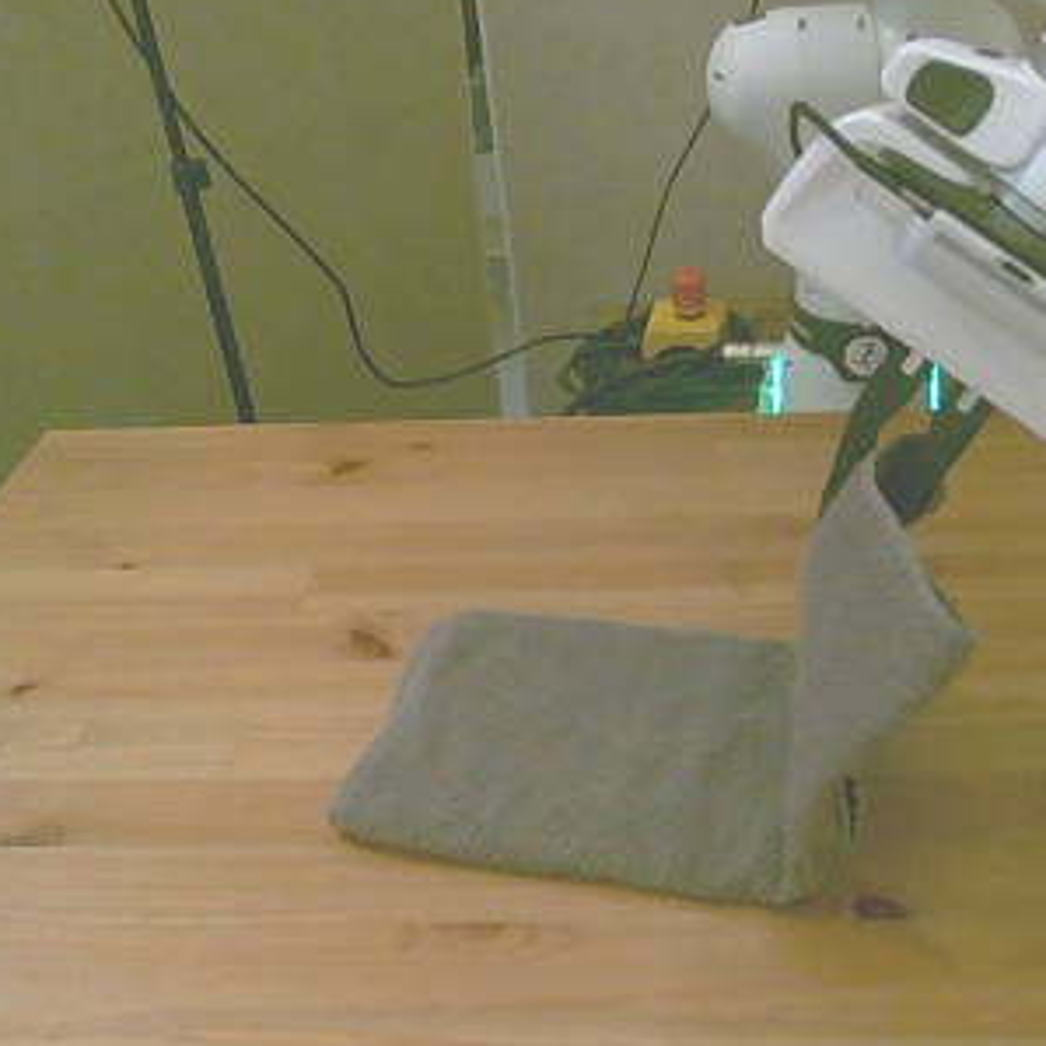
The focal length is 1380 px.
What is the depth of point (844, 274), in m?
0.569
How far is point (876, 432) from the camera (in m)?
0.596
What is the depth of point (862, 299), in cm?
57.1
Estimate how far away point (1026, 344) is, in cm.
55.2
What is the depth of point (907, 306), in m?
0.564
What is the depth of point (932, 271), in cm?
55.6
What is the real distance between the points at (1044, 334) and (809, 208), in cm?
10.7
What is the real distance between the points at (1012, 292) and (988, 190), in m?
0.042
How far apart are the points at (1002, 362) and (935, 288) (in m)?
0.040
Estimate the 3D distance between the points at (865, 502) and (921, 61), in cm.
18.8
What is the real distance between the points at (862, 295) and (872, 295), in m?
0.005
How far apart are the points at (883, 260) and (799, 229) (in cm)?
3.7
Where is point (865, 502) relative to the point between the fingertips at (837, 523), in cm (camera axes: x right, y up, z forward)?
1.0, 0.9, -2.1
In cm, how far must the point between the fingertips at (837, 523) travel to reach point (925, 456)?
5.8
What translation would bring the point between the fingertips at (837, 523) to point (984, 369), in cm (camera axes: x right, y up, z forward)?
5.1, 6.3, -6.8
